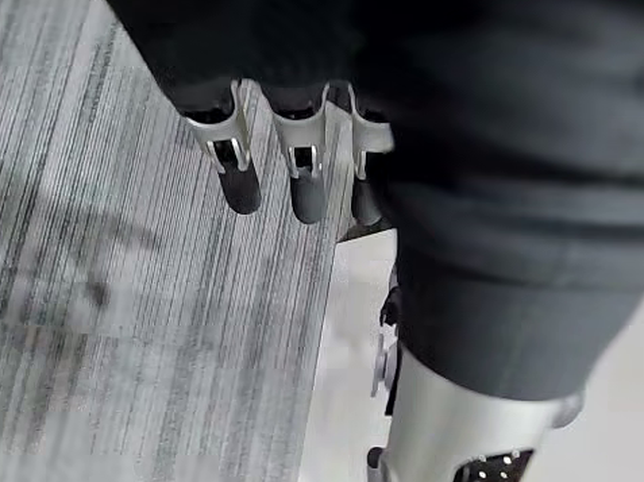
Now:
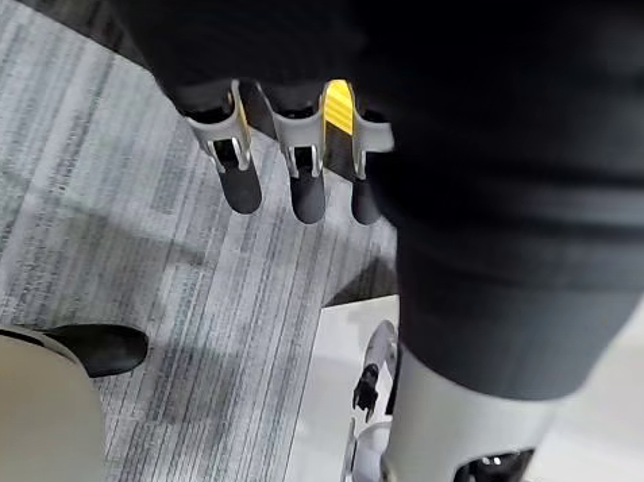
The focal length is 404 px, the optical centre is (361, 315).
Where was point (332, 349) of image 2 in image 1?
[351, 278]
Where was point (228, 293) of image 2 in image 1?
[252, 226]
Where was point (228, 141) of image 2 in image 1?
on the gripper
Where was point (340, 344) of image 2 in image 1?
[360, 273]
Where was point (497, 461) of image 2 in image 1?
on the gripper
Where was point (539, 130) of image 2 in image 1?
on the gripper
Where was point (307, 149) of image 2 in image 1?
on the gripper
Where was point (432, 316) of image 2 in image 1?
on the gripper
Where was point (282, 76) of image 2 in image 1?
on the gripper
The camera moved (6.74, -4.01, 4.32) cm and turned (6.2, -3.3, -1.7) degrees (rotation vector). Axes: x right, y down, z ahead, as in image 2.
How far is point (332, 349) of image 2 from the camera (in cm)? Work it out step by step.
Match in image 1: (351, 278)
Lens distortion: small
Without the rotation = (351, 278) rotated by (-6.2, 3.3, 1.7) degrees = (375, 322)
Parallax in x = 375 - 332 = 43 px
Pixels from centre = 375 - 361 = 14 px
Depth = (focal length * move right - pixels from centre * move ahead) / parallax = (404 * 6.74 - 14 * 4.32) / 43 = (2722.96 - 60.48) / 43 = 2662.48 / 43 = 61.9 cm
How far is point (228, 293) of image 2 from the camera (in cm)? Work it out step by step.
Match in image 1: (252, 226)
Lens distortion: small
Without the rotation = (252, 226) rotated by (-6.2, 3.3, 1.7) degrees = (280, 269)
Parallax in x = 280 - 228 = 52 px
Pixels from centre = 280 - 361 = -81 px
Depth = (focal length * move right - pixels from centre * move ahead) / parallax = (404 * 6.74 - (-81) * 4.32) / 52 = (2722.96 - (-349.92)) / 52 = 3072.88 / 52 = 59.1 cm
